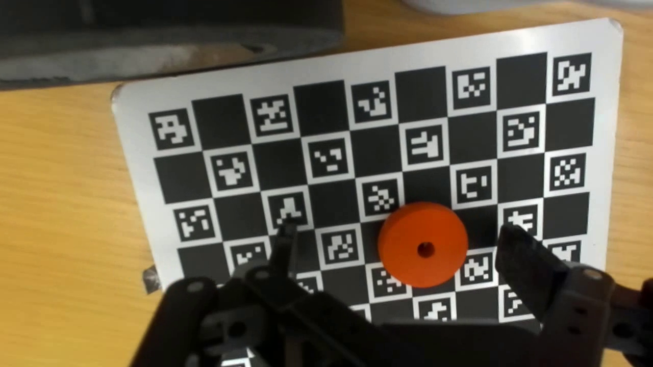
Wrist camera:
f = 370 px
**Quick one: depth of the checkered board at x=326, y=199? (Unit: inches)
(Use absent if it's out of view.)**
Approx. 6.2 inches

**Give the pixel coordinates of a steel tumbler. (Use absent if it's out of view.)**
absent

**How far away does the orange disc sit from the point where this was shot? (Unit: inches)
(Use absent if it's out of view.)**
Approx. 6.4 inches

